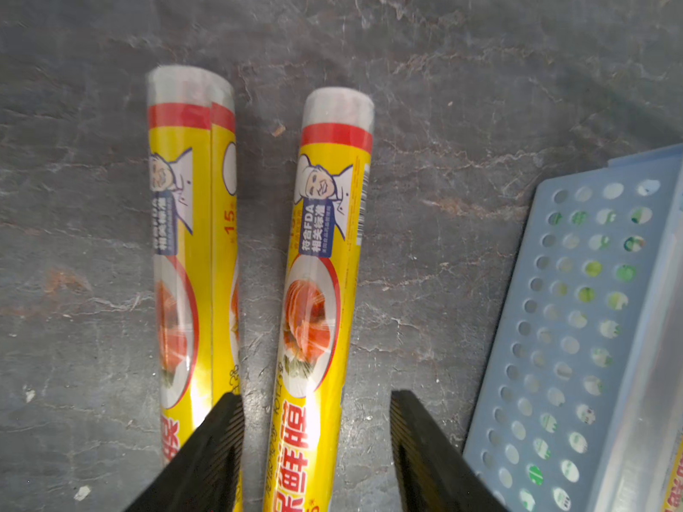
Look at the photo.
Prompt: What two moves in the plane perpendicular to the gripper's axis would put the TCP in line with the roll at pixel x=338, y=112 (inches)?
Response: right 0.5 inches and up 3.2 inches

Prompt: Distance the end effector must still advance to draw level with the roll at pixel x=338, y=112 (inches)?
Response: 3.6 inches

